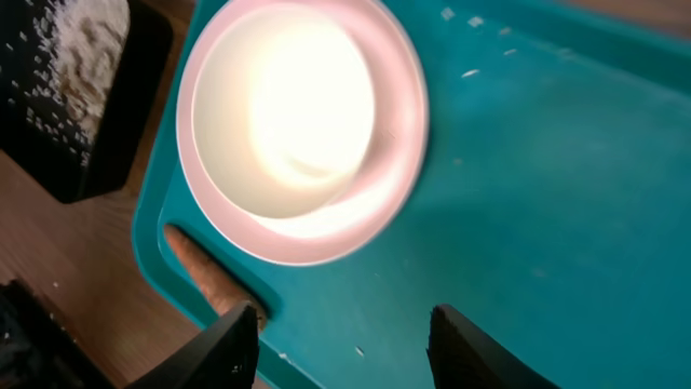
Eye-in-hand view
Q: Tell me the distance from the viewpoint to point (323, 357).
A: I'd say 257 mm.
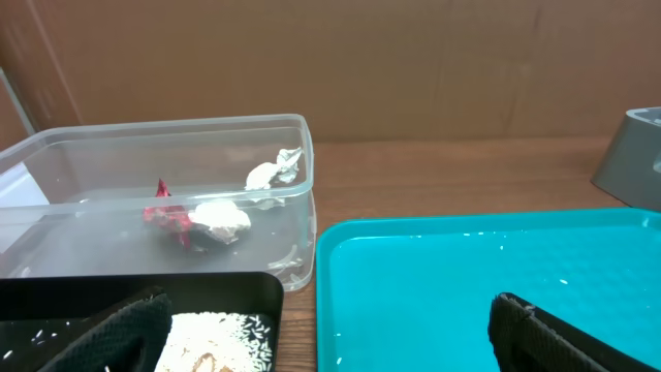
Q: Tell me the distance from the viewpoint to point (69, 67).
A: I'd say 538 mm.
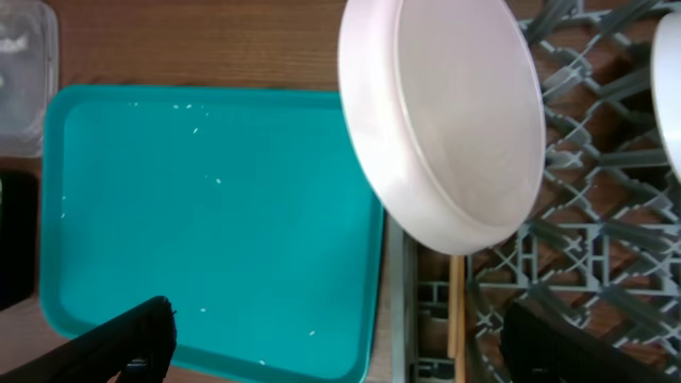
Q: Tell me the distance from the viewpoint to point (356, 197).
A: I'd say 336 mm.
